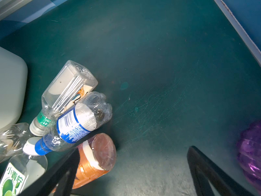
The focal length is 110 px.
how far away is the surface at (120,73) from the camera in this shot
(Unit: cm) 24.1 centimetres
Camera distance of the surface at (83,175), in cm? 16.7 centimetres
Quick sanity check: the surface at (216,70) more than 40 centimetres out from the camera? nope
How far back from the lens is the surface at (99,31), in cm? 27.4 centimetres
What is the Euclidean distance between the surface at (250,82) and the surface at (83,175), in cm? 29.6 centimetres
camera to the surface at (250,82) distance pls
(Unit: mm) 180 millimetres
